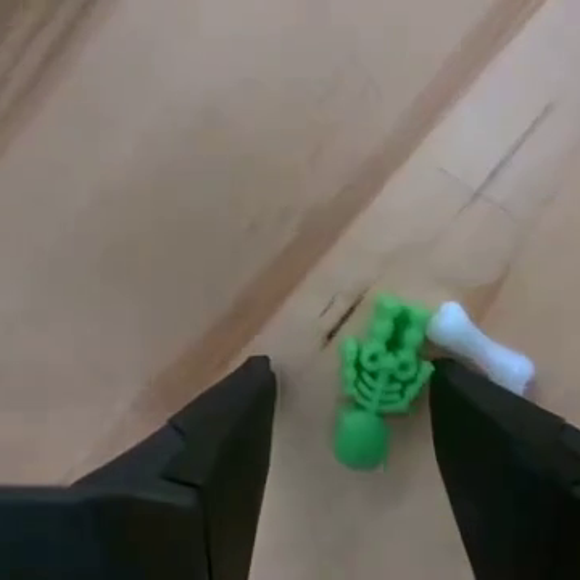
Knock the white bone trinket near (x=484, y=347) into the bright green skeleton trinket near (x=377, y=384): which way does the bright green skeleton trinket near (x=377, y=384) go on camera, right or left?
left
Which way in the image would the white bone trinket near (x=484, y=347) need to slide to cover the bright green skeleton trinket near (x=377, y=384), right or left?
left
